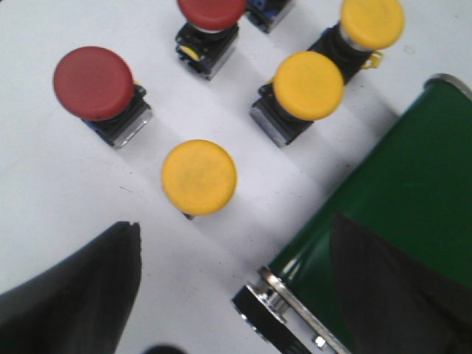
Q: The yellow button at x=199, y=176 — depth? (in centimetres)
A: 18.0 cm
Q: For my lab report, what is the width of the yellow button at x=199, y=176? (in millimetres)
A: 37 mm
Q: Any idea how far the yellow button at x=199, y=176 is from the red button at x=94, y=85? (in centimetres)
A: 6.9 cm
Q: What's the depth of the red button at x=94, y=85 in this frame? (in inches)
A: 7.2 in
